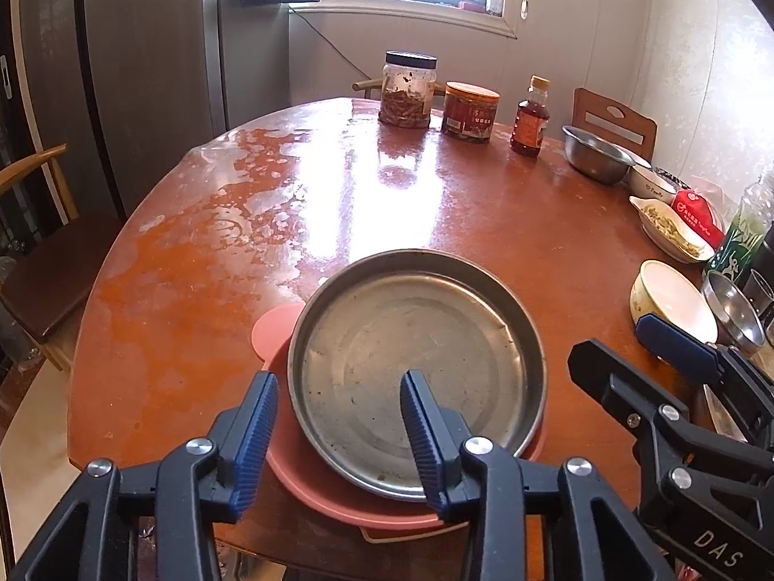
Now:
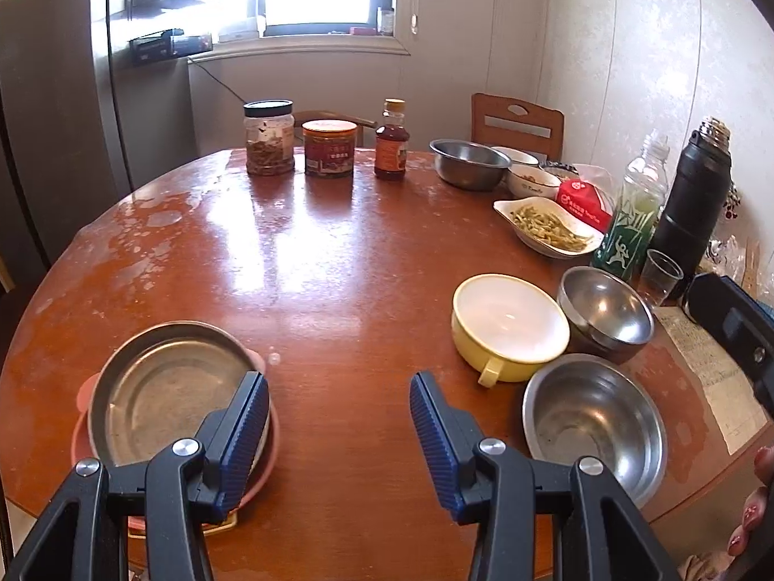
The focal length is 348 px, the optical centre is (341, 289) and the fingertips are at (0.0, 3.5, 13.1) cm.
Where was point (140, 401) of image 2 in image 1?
[355, 347]
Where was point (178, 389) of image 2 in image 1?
[415, 334]
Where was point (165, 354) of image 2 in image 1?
[392, 289]
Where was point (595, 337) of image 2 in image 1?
[731, 334]
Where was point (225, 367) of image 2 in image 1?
[474, 314]
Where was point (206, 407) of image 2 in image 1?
[458, 361]
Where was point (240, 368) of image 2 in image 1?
[497, 319]
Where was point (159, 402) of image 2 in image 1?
[387, 350]
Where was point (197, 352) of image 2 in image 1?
[436, 292]
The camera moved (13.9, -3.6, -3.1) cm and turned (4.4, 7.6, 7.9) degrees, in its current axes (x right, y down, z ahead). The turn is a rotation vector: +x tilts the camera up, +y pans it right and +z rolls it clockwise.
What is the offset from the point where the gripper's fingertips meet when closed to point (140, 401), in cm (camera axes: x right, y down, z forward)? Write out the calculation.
Match in image 1: (355, 347)
Lens distortion: too large to triangulate
Estimated depth ~ 21.8 cm
Right of the camera ~ -15.0 cm
Down from the camera ~ 8.3 cm
Offset = (right, down, depth) - fingertips = (-15.0, 8.3, 21.8) - (0.0, 3.5, 13.1) = (-15.0, 4.8, 8.7) cm
Between the fingers? no
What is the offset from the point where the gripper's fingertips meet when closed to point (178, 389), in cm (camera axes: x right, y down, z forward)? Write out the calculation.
Match in image 1: (415, 334)
Lens distortion: too large to triangulate
Estimated depth ~ 22.7 cm
Right of the camera ~ -12.0 cm
Down from the camera ~ 7.3 cm
Offset = (right, down, depth) - fingertips = (-12.0, 7.3, 22.7) - (0.0, 3.5, 13.1) = (-12.0, 3.8, 9.6) cm
Between the fingers? no
